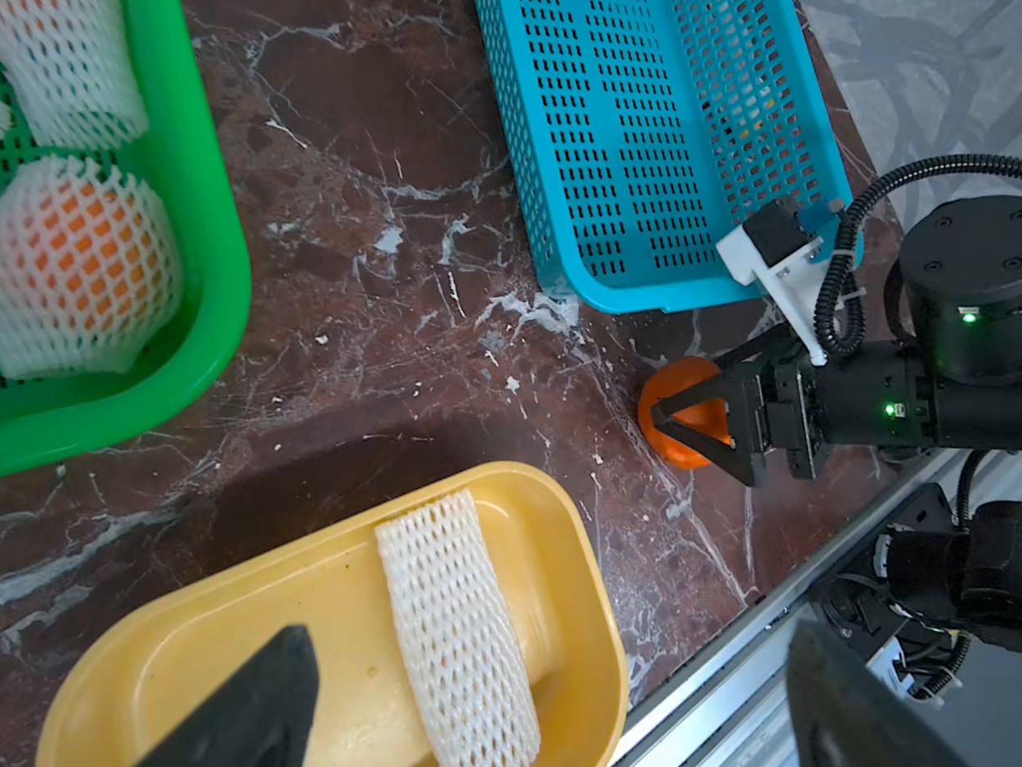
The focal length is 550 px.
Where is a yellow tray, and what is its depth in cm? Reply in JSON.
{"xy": [175, 648], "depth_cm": 27.1}
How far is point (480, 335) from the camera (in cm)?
38.5
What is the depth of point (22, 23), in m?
0.251
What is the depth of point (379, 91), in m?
0.396
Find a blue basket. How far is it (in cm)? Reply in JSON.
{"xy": [658, 90], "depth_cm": 50.5}
